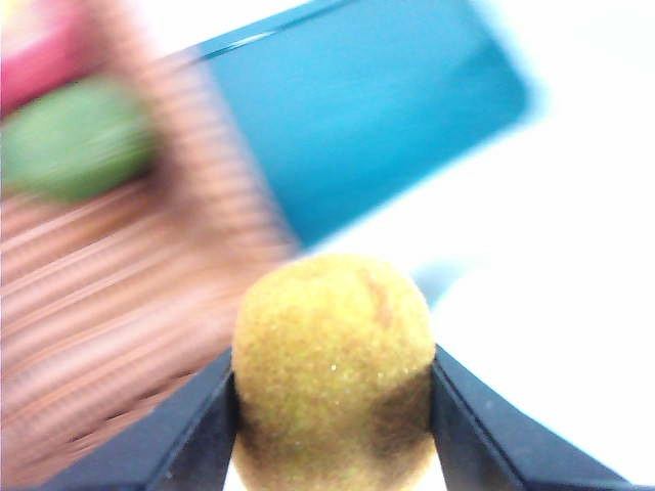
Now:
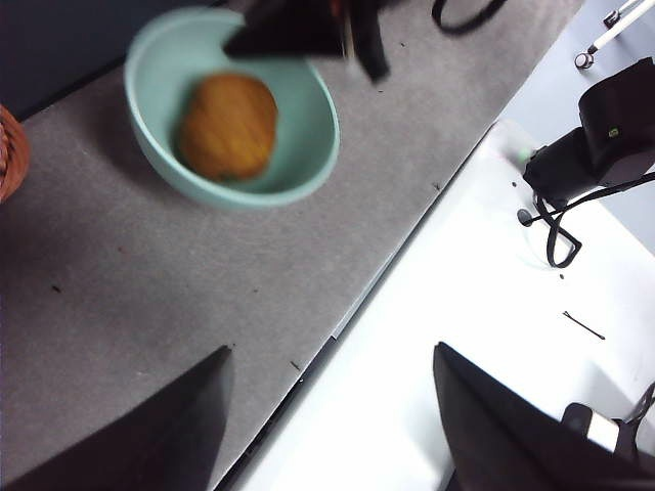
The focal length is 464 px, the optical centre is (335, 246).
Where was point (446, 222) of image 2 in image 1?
out of view
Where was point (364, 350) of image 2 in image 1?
out of view
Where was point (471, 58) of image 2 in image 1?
out of view
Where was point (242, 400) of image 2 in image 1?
out of view
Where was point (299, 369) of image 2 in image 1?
out of view
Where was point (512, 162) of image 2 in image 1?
out of view
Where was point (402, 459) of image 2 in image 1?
out of view
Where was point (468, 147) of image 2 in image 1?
out of view
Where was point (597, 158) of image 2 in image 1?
out of view
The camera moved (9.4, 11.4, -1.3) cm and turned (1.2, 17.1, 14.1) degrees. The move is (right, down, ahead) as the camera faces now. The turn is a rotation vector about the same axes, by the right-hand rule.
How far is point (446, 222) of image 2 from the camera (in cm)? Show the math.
Same point in image 1: out of view, so can't triangulate
Estimated depth ≈ 43.2 cm
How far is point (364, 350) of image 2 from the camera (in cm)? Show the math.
Same point in image 1: out of view, so can't triangulate
Estimated depth ≈ 35.4 cm
